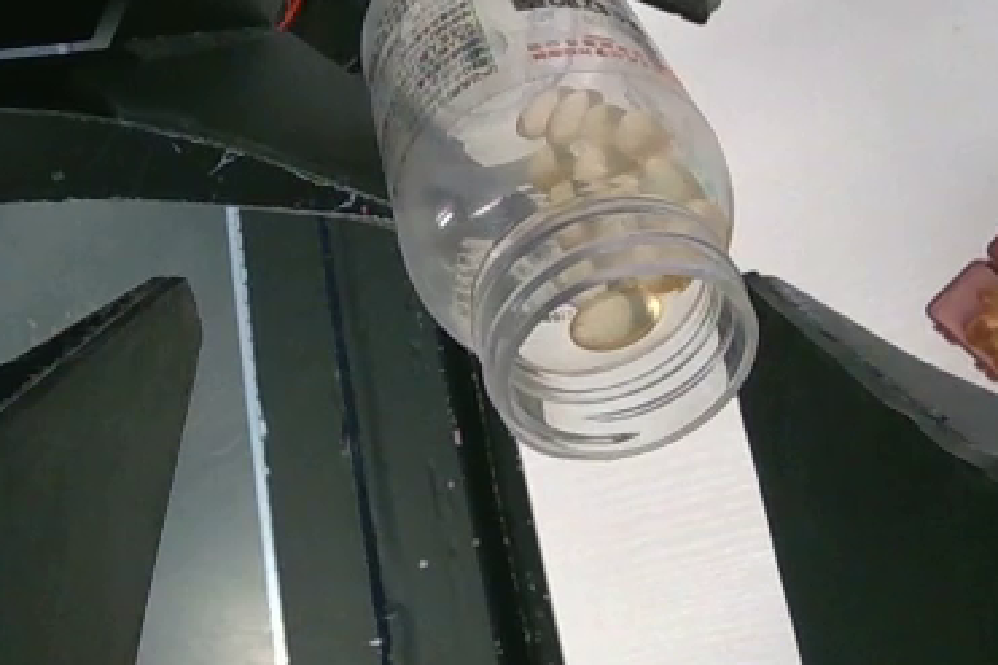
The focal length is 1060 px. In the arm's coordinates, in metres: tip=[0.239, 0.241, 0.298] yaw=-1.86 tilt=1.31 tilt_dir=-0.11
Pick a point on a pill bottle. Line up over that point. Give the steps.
Pill bottle: at (555, 170)
Going straight down, the gripper lands at: (462, 298)
Offset right in the picture ≈ 0.016 m
Offset up in the picture ≈ 0.015 m
Picture right, in the arm's axes = (cos(yaw), sin(yaw)) = (cos(-1.86), sin(-1.86)) = (-0.285, -0.958)
Picture up, in the arm's axes = (-sin(yaw), cos(yaw)) = (0.958, -0.285)
Move = offset right × picture right + offset up × picture up = 0.016 × (-0.285, -0.958) + 0.015 × (0.958, -0.285) = (0.010, -0.020) m
Target = tip + move = (0.239, 0.241) + (0.010, -0.020) = (0.249, 0.221) m
Length of the move = √(0.010² + (-0.020)²) = 0.022 m
Lined up before the move (within 0.02 m)? 0.022 ≥ 0.02, so no
